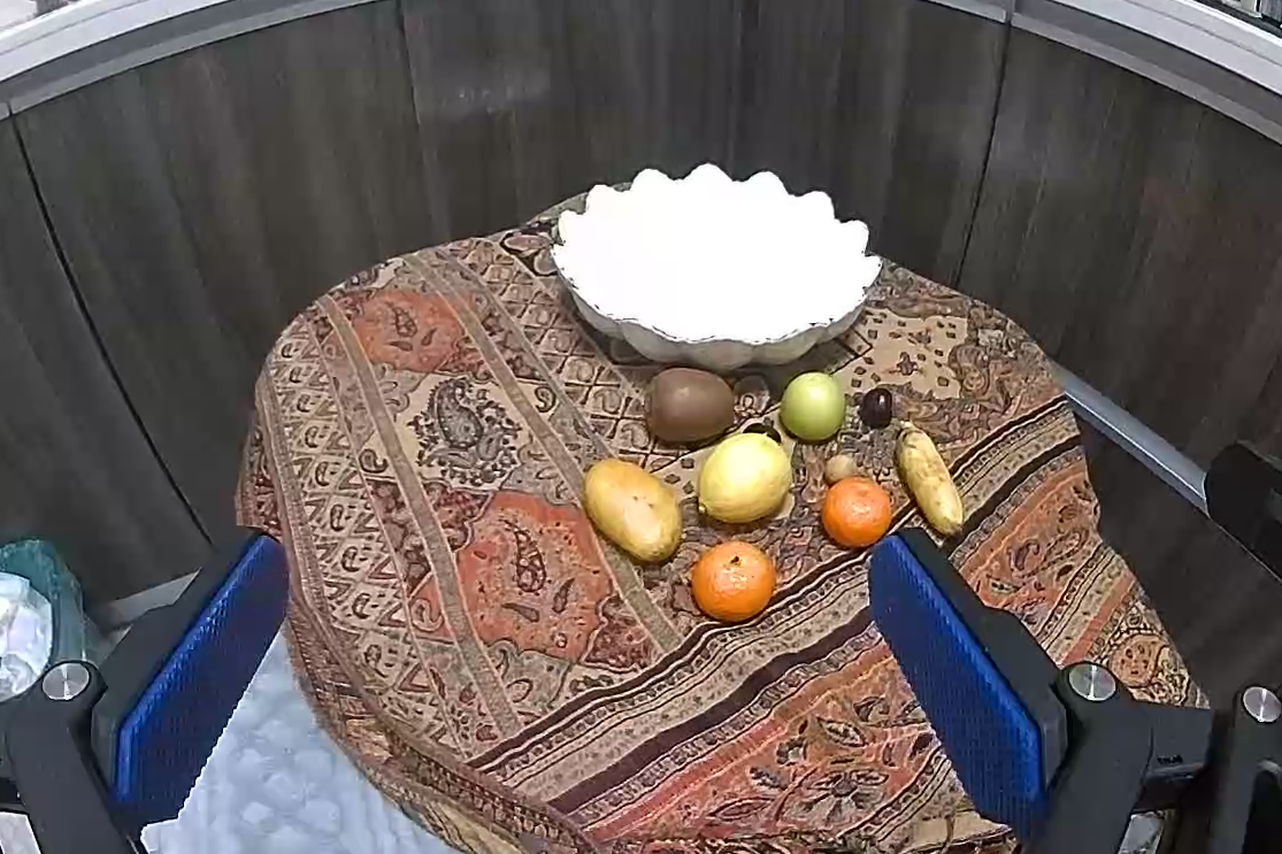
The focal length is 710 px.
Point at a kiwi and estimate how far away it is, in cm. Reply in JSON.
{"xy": [690, 406], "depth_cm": 48.0}
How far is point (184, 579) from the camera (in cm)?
84.0
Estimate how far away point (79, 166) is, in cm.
54.0
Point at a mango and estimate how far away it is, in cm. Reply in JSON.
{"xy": [634, 510], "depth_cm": 41.5}
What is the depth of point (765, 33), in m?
0.817
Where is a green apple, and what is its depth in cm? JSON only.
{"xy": [813, 406], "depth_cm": 47.9}
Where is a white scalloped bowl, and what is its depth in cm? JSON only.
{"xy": [714, 264], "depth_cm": 67.7}
